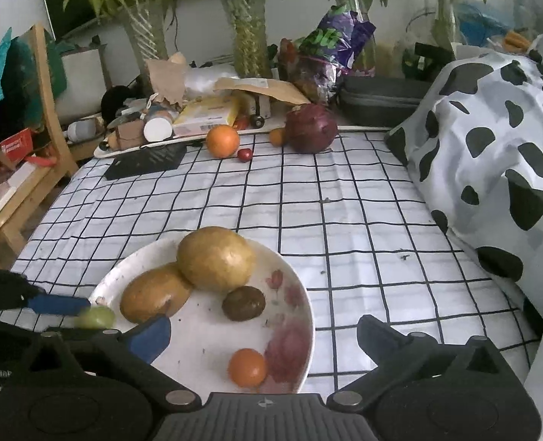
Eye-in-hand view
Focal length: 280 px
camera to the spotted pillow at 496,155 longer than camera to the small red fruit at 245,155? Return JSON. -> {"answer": false}
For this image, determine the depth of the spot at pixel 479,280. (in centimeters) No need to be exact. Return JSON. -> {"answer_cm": 22}
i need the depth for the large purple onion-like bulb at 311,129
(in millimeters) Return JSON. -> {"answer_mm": 377}
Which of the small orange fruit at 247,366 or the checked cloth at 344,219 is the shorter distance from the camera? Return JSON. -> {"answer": "small orange fruit"}
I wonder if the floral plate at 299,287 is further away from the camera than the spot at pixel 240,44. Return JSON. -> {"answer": false}
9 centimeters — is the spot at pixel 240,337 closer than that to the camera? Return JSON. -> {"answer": false}
